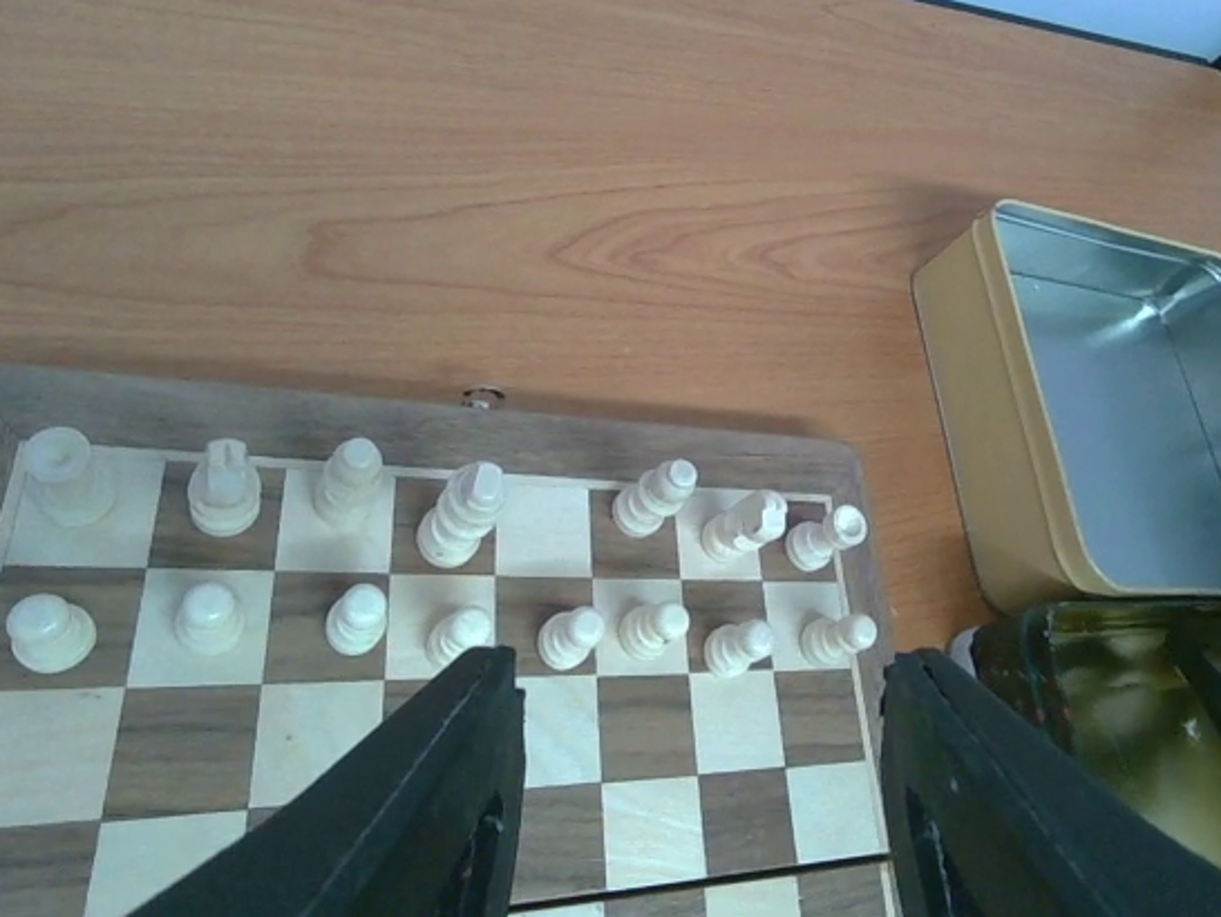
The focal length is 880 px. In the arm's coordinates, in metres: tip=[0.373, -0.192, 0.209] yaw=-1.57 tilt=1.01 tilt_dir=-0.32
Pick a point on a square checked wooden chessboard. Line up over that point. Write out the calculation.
Square checked wooden chessboard: at (135, 761)
Spot straight below the gripper: (406, 805)
Gap right in the image ~ -0.069 m
Gap up in the image ~ 0.006 m
Image right, in the arm's axes = (cos(yaw), sin(yaw)) = (cos(-1.57), sin(-1.57)) = (0.001, -1.000)
Image up, in the arm's axes = (-sin(yaw), cos(yaw)) = (1.000, 0.001)
Move = gap right * image right + gap up * image up = -0.069 * (0.001, -1.000) + 0.006 * (1.000, 0.001) = (0.006, 0.069) m
Goal = tip + move = (0.373, -0.192) + (0.006, 0.069) = (0.379, -0.123) m
Length of the move = sqrt(0.006**2 + 0.069**2) = 0.069 m
Lined up before moving (within 0.02 m)? 0.069 >= 0.02, so no
